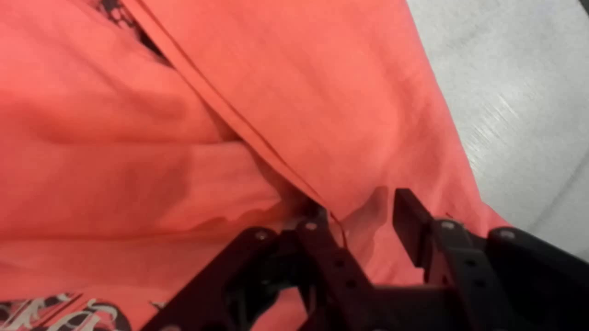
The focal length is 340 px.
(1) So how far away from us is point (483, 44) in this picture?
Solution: 7.8 inches.
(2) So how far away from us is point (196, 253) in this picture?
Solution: 6.3 inches.
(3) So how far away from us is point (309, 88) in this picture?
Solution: 6.2 inches.
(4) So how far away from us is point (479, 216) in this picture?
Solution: 7.4 inches.
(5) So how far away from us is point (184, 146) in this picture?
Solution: 6.0 inches.
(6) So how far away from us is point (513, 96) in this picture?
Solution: 8.4 inches.
